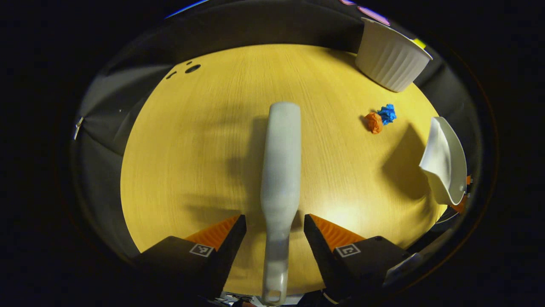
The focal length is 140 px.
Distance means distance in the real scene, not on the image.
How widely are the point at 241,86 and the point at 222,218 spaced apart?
0.256 m

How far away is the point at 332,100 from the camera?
20.9cm

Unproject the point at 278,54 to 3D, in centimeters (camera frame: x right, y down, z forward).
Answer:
(1.7, -31.4, 27.6)

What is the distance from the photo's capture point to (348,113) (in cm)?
19.8

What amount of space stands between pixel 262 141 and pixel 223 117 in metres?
0.083

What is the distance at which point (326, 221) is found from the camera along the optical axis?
0.114m

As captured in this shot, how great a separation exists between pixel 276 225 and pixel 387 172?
19.4cm

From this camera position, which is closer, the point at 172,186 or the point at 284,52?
the point at 172,186

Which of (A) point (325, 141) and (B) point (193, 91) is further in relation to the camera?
(B) point (193, 91)

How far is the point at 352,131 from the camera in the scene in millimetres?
186

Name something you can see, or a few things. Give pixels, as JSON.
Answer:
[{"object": "broom", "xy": [279, 179]}]

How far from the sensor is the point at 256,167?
0.571 ft

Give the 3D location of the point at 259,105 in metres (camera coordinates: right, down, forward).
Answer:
(-0.021, -0.093, 0.209)

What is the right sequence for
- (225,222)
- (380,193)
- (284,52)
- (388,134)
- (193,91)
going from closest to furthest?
1. (225,222)
2. (380,193)
3. (388,134)
4. (193,91)
5. (284,52)

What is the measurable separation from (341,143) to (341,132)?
0.072 ft

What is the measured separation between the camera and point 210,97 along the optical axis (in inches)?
8.71

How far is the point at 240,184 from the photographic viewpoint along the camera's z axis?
6.60 inches

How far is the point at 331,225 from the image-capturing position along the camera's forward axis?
0.105 meters
